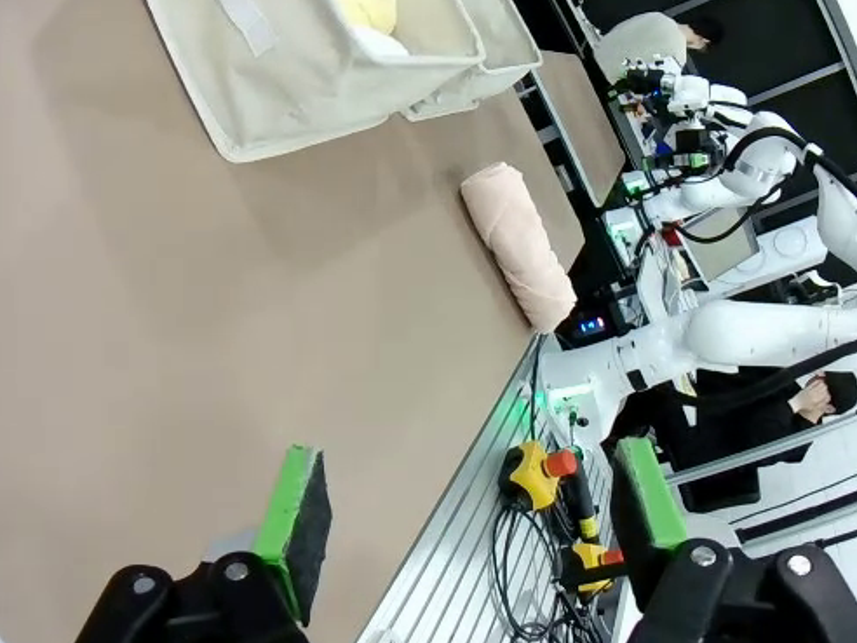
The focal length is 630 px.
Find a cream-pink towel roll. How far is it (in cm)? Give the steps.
Pixel: (495, 197)
Edges: (483, 169), (555, 326)
Apparent span = √((555 − 483)² + (326 − 169)²) = 173 px
Real span ≈ 21.5 cm
Depth = focal length × real span ÷ apparent span = 630 × 21.5 ÷ 173 = 78.3 cm
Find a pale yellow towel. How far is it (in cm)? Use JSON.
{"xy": [368, 6], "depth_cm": 57.5}
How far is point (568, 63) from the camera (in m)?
2.579
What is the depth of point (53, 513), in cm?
23.4
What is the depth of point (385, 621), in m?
0.578
